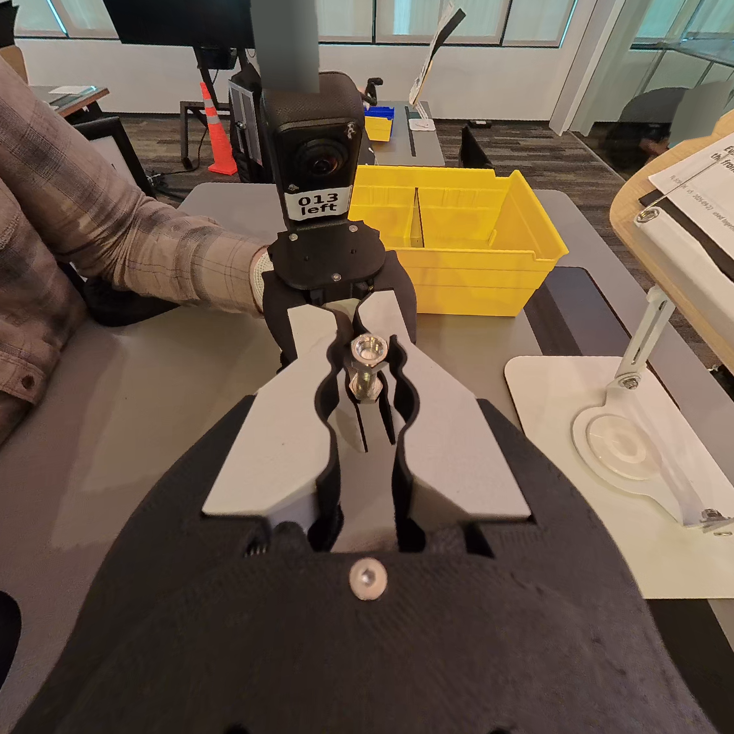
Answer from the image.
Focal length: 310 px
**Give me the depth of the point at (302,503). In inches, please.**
Approximately 2.6in

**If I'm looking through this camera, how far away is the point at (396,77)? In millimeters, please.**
Approximately 3894mm

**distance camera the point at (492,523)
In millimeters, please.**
Approximately 62mm

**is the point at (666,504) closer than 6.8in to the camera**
Nope

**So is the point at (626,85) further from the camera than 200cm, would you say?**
Yep

